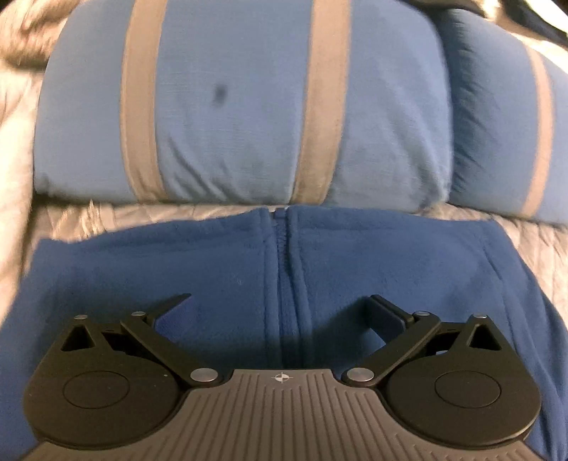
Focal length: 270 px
Taking depth into account, the royal-blue fleece zip jacket at (x=355, y=270) and the point at (x=359, y=302) are 0.8 inches apart.
From the viewpoint of this photo, the point at (x=269, y=334) is 4.9 inches away.
Measured point to point, the point at (x=319, y=18) and the point at (x=269, y=334) are 11.9 inches apart.
Of the point at (x=440, y=125) and the royal-blue fleece zip jacket at (x=355, y=270), the shallower in depth is the royal-blue fleece zip jacket at (x=355, y=270).
Depth comparison of the point at (x=191, y=272) and the point at (x=337, y=60): the farther is the point at (x=337, y=60).
Along the camera's viewing axis, the point at (x=319, y=18) is 8.2 inches out.
The estimated distance from the point at (x=440, y=125) to the point at (x=191, y=272) is 12.9 inches.
